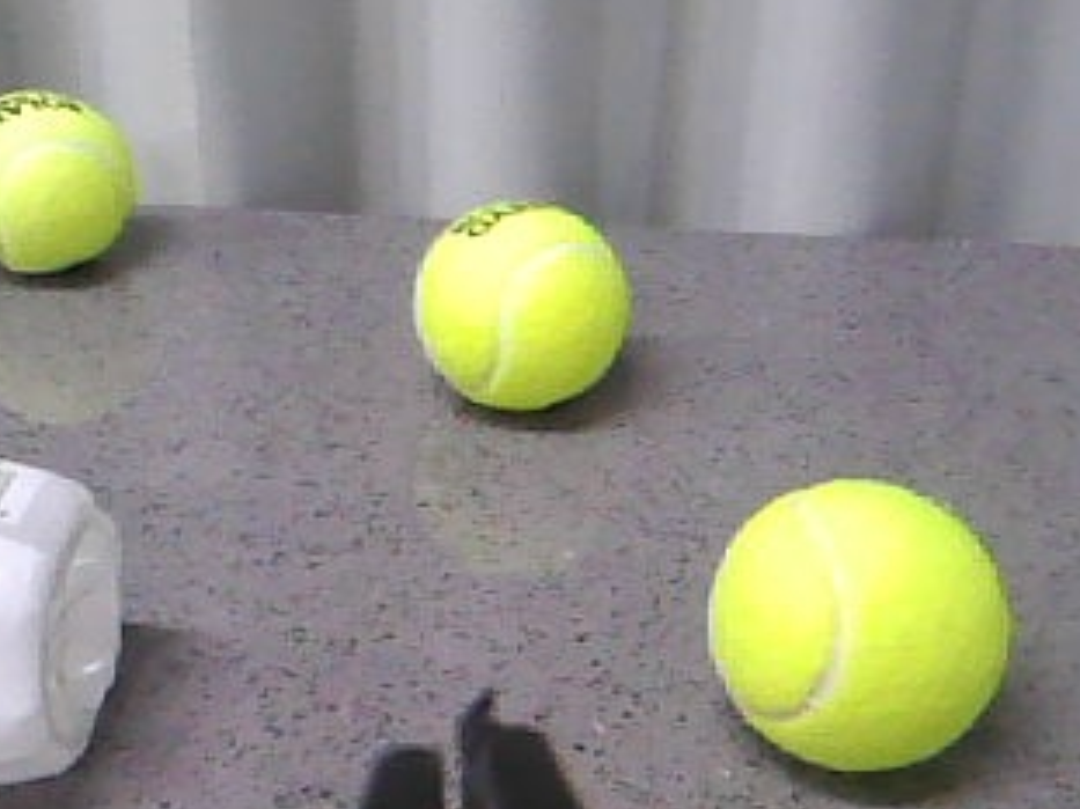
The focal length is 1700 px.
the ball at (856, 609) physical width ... 6.5cm
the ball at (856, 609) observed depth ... 36.6cm
